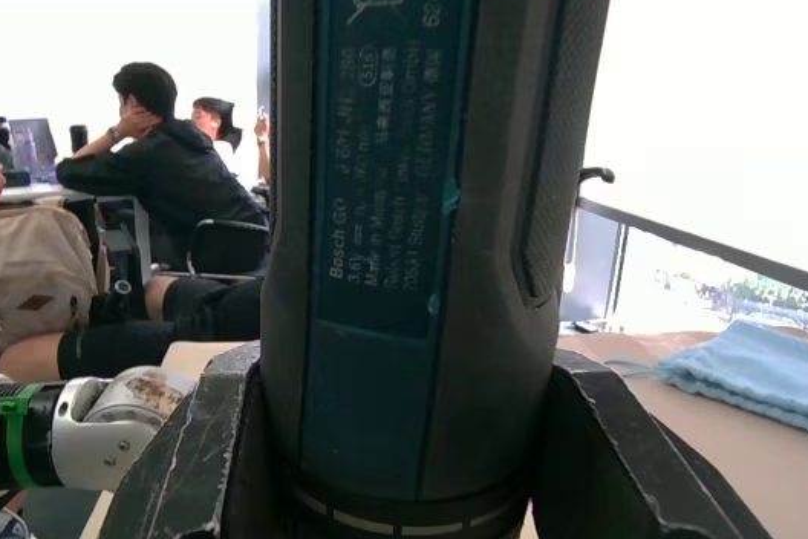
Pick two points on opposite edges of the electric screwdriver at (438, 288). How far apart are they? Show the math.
Physical span ≈ 3.3 cm
Opposite edges: (265, 283), (558, 292)
Span in the image = √((558 − 265)² + (292 − 283)²) = 293 px
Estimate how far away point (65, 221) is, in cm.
126.3
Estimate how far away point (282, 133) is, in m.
0.064
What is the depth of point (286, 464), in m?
0.077
